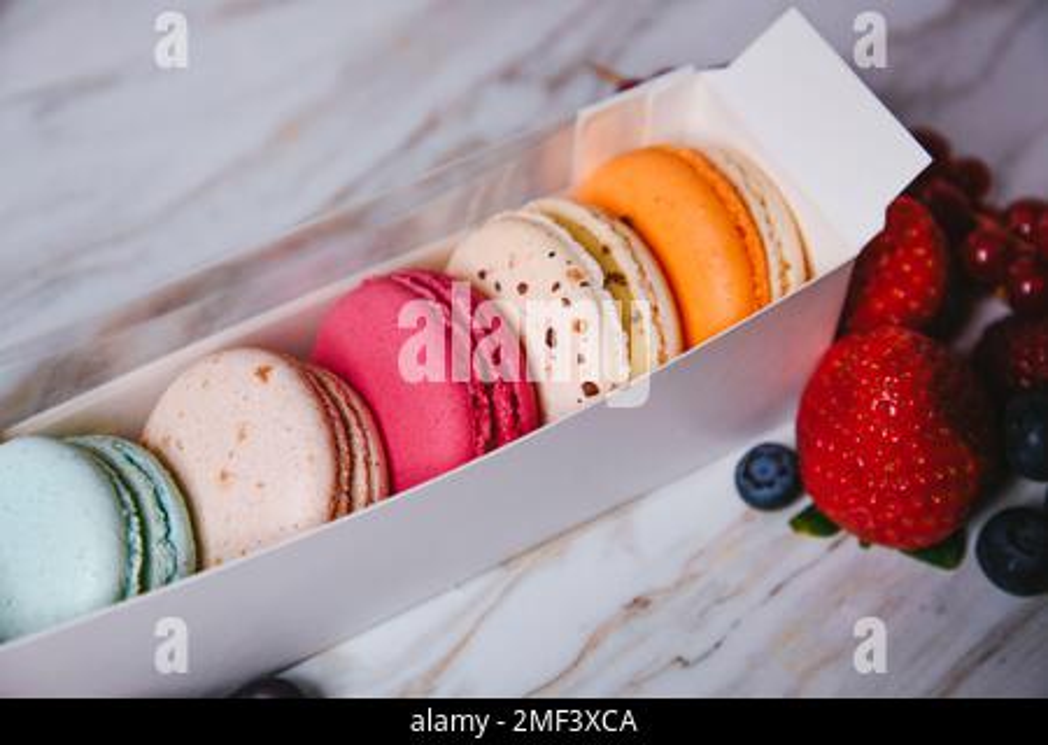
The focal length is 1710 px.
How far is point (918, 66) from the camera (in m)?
0.399
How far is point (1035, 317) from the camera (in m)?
0.344
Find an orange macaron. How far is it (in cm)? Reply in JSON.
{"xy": [702, 231], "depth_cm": 31.9}
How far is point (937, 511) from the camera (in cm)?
31.8
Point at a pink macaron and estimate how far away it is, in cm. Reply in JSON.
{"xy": [429, 371], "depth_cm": 30.6}
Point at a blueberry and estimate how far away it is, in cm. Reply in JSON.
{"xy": [271, 690], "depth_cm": 31.7}
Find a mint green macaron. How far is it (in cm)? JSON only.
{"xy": [150, 508], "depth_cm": 30.6}
